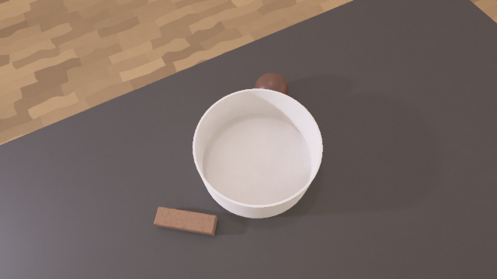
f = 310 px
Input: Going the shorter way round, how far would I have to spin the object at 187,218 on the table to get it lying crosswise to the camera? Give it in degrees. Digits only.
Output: 9
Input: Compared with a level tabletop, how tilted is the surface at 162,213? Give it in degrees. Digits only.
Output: 0
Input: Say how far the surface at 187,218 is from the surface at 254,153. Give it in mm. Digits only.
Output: 99
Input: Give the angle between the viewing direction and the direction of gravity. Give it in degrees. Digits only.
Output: 25
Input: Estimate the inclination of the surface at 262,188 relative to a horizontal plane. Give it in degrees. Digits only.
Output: 0
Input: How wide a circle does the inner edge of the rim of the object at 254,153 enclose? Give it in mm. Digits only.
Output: 120
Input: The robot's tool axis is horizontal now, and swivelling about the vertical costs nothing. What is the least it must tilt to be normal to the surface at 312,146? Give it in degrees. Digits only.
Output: 1
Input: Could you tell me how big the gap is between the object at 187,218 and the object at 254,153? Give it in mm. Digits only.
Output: 12
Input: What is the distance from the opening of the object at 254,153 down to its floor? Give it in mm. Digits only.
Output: 49
